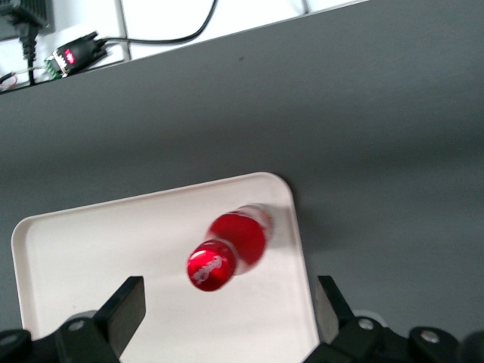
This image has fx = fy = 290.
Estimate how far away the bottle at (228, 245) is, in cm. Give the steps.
Physical span ≈ 4.9 cm
Edge pixels: (207, 231), (255, 264)
Span in pixels = √((255 − 207)² + (264 − 231)²) = 58 px
Distance = focal length × physical span / span in pixels = 290 × 4.9 / 58 = 24.5 cm
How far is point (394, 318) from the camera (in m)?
0.327
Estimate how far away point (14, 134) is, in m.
0.398
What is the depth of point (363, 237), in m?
0.333
